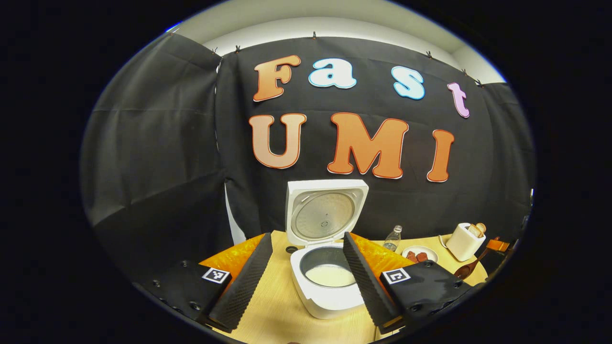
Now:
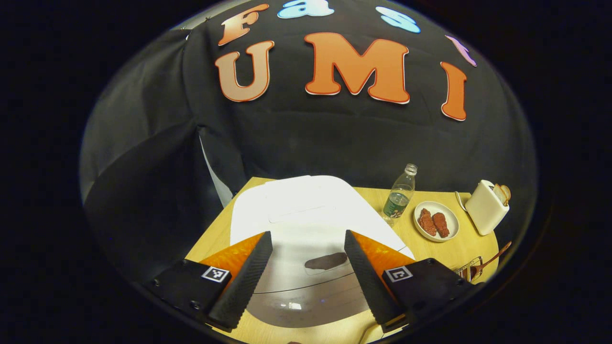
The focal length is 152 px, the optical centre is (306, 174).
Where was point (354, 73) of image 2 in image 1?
[364, 156]
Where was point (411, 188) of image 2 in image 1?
[398, 239]
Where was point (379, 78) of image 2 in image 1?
[382, 159]
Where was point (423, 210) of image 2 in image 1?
[409, 252]
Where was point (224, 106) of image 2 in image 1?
[250, 164]
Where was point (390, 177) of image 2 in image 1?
[383, 234]
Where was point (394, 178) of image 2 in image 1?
[386, 235]
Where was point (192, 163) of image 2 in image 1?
[216, 209]
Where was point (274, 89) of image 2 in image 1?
[301, 161]
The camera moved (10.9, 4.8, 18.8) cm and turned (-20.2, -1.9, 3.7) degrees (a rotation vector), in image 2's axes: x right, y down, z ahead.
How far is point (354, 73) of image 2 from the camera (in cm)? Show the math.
Match in image 1: (364, 156)
Lens distortion: too large to triangulate
Estimated depth: about 36.8 cm
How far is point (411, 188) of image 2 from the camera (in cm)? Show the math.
Match in image 1: (398, 239)
Lens distortion: too large to triangulate
Estimated depth: about 31.3 cm
